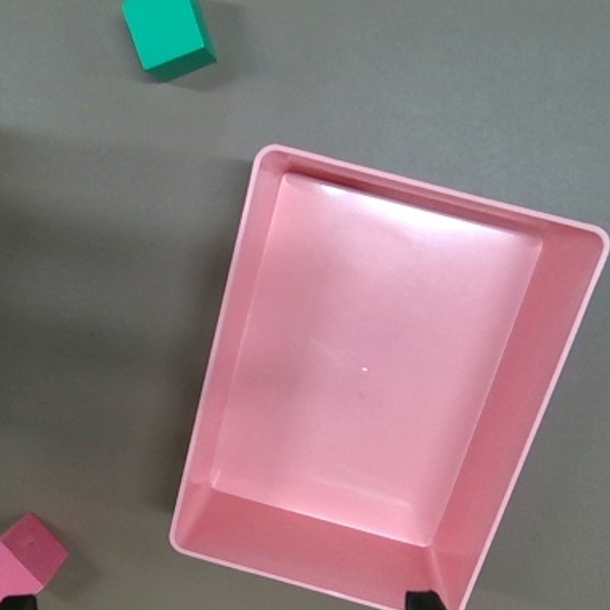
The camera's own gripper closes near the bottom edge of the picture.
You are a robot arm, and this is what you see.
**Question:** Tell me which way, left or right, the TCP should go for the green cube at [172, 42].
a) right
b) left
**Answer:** b

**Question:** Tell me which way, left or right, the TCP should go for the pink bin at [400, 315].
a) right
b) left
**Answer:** a

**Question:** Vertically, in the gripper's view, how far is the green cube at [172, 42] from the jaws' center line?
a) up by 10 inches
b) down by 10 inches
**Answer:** a

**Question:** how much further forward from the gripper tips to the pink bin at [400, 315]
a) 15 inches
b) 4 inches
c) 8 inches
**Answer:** a

